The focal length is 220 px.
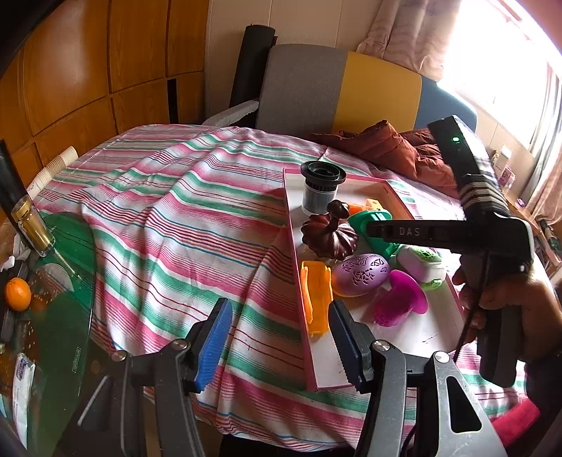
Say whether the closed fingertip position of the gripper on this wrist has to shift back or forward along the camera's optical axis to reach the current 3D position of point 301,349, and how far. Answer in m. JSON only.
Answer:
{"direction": "forward", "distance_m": 0.040}

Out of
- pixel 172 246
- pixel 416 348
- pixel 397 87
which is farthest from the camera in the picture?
pixel 397 87

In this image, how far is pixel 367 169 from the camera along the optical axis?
1.419ft

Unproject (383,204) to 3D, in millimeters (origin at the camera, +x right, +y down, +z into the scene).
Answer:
(178, -70, 333)

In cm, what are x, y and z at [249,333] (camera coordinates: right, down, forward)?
(-2.6, 7.5, 17.5)

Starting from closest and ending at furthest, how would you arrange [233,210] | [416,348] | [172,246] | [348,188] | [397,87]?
[416,348], [172,246], [233,210], [348,188], [397,87]

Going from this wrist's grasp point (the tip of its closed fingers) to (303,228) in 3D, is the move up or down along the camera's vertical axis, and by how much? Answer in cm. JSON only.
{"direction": "up", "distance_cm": 5.3}

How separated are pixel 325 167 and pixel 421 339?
23.9cm

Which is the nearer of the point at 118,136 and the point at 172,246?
the point at 172,246

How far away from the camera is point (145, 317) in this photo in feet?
0.54

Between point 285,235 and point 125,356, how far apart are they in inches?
8.43

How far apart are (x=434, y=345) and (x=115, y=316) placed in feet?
1.09

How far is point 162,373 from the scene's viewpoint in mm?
57

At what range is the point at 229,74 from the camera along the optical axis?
101.2 cm

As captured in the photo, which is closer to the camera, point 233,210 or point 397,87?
point 233,210

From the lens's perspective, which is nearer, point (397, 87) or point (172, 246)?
point (172, 246)

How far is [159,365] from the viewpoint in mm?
61

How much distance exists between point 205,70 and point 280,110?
701 millimetres

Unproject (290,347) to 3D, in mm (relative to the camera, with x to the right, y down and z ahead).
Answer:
(10, 88, 172)

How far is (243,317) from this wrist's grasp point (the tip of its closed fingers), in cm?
6.5

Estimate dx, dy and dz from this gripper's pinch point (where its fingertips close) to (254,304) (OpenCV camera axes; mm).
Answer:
(-23, 19, 60)

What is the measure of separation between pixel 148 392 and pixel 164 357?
0.426 feet

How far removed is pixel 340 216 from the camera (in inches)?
7.89

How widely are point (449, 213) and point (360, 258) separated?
0.35 m

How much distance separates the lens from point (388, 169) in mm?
432

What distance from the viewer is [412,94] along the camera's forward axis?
660 millimetres

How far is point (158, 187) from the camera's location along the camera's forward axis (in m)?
0.32
